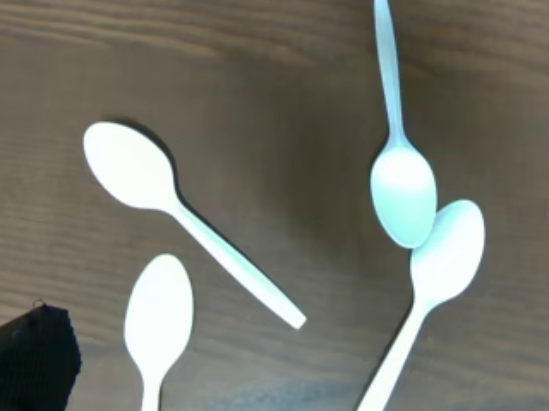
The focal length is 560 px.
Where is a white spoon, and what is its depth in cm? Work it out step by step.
Pixel: (162, 300)
Edges: (128, 348), (179, 355)
Apparent size = sqrt((179 - 128)^2 + (355 - 348)^2) = 51 px
Physical size: about 2.8 cm
Depth = focal length * physical size / apparent size = 560 * 2.8 / 51 = 30.7 cm
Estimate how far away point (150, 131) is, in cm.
34.5
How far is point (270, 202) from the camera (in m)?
0.33
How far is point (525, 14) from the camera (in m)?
0.37
